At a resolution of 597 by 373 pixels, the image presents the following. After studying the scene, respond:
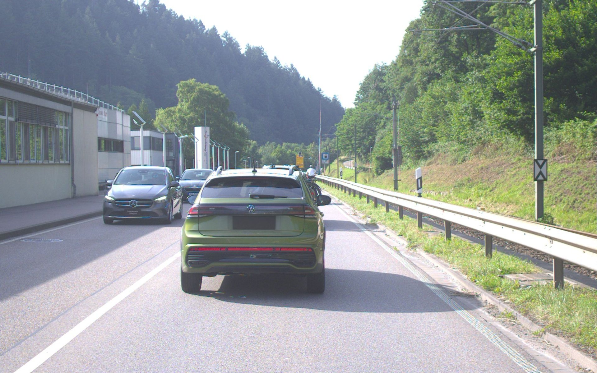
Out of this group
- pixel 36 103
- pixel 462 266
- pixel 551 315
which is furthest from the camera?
pixel 36 103

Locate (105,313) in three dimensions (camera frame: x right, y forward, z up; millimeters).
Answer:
(-1970, 10993, -1343)

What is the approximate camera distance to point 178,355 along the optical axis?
8677mm

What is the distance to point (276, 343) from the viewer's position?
9.36m

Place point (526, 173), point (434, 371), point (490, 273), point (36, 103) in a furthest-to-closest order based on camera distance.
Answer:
1. point (526, 173)
2. point (36, 103)
3. point (490, 273)
4. point (434, 371)

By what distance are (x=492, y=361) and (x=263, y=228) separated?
3879 millimetres

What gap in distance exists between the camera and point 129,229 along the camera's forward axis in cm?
2532

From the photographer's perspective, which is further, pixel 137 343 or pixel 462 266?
pixel 462 266

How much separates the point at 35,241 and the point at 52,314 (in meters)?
10.9

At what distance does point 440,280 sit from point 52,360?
24.0 ft

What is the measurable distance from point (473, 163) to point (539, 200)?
29.3 m

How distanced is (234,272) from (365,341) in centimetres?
259

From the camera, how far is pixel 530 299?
1132cm

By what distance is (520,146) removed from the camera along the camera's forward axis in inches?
2635

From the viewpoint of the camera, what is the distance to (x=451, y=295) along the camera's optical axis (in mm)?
12968

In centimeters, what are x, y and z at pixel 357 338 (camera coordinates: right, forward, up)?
(55, 964, -141)

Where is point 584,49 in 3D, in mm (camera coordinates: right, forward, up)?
(15938, 58942, 7340)

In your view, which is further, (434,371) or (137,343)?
(137,343)

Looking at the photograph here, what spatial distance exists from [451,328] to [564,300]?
48.7 inches

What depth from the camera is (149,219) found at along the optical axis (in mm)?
29922

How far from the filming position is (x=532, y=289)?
11788 mm

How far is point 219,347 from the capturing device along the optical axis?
8966mm

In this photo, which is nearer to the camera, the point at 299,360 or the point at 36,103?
the point at 299,360
